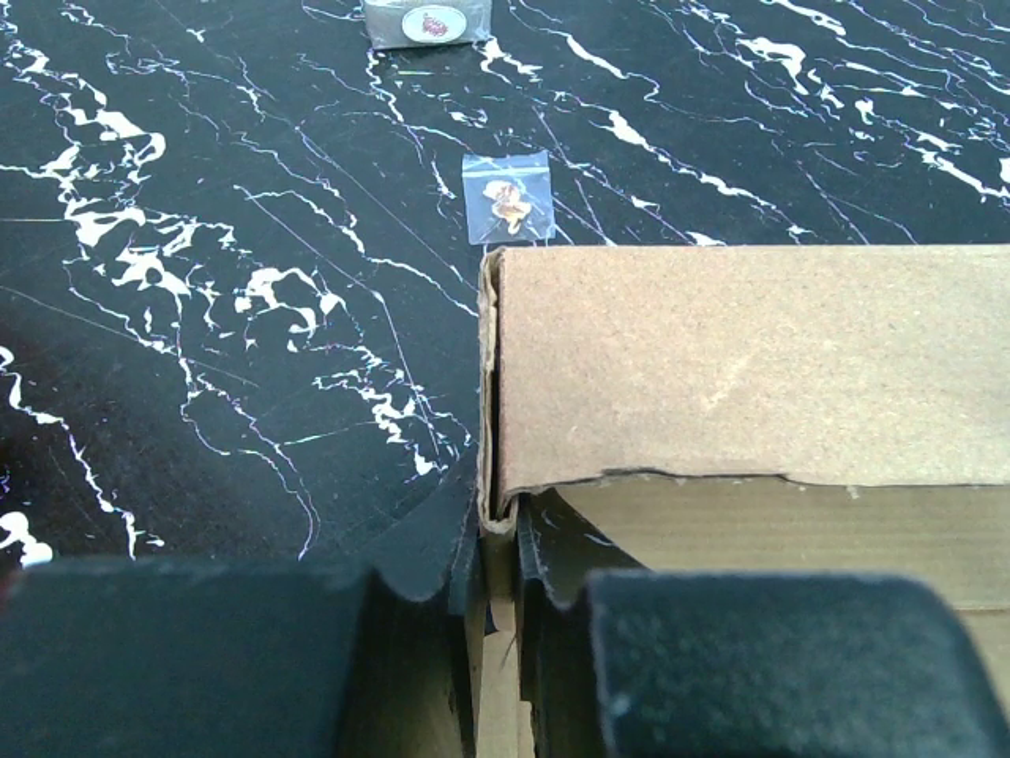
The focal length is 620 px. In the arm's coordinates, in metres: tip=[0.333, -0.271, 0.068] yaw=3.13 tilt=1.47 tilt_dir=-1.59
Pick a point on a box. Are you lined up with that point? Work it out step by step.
Box: at (745, 409)
Going straight down, the gripper lands at: (499, 464)
Gap right in the image: about 0.035 m
Gap up in the image: about -0.019 m (measured parallel to the ground, though from here the point appears above the landing spot)
Image right, in the arm's axes = (cos(yaw), sin(yaw)) = (cos(3.13), sin(3.13)) = (-1.000, 0.012)
Image up, in the arm's axes = (-sin(yaw), cos(yaw)) = (-0.012, -1.000)
Move = gap right * image right + gap up * image up = 0.035 * (-1.000, 0.012) + (-0.019) * (-0.012, -1.000) = (-0.035, 0.019) m
Goal = tip + move = (0.333, -0.271) + (-0.035, 0.019) = (0.298, -0.252) m
Distance to move = sqrt((-0.035)^2 + 0.019^2) = 0.040 m
Lined up (within 0.02 m)? 0.040 >= 0.02, so no
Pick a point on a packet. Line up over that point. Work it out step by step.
Packet: at (510, 201)
Going straight down, the gripper lands at: (499, 464)
Gap right in the image: about 0.004 m
Gap up in the image: about 0.157 m
Image right, in the arm's axes = (cos(yaw), sin(yaw)) = (cos(3.13), sin(3.13)) = (-1.000, 0.012)
Image up, in the arm's axes = (-sin(yaw), cos(yaw)) = (-0.012, -1.000)
Move = gap right * image right + gap up * image up = 0.004 * (-1.000, 0.012) + 0.157 * (-0.012, -1.000) = (-0.006, -0.157) m
Goal = tip + move = (0.333, -0.271) + (-0.006, -0.157) = (0.327, -0.428) m
Distance to move = sqrt((-0.006)^2 + (-0.157)^2) = 0.157 m
Lined up already (within 0.02 m)? 0.157 >= 0.02, so no
